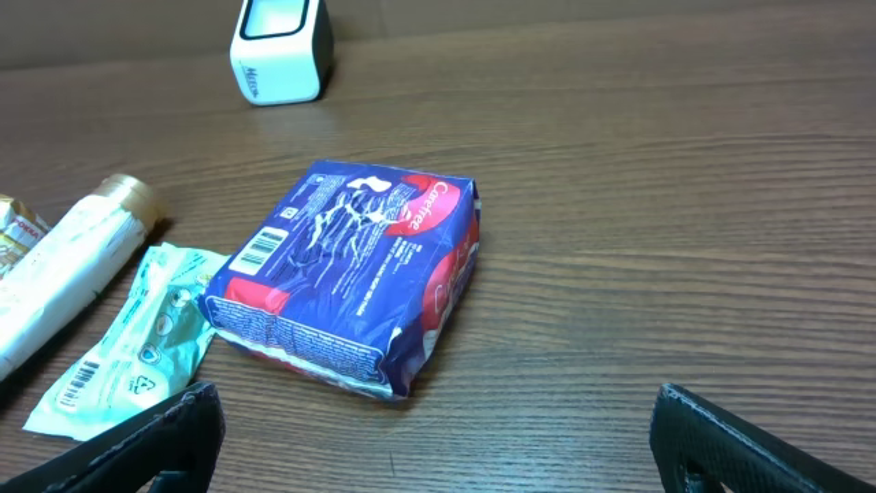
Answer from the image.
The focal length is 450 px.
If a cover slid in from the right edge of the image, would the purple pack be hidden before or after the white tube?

before

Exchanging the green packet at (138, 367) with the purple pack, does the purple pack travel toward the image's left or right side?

left

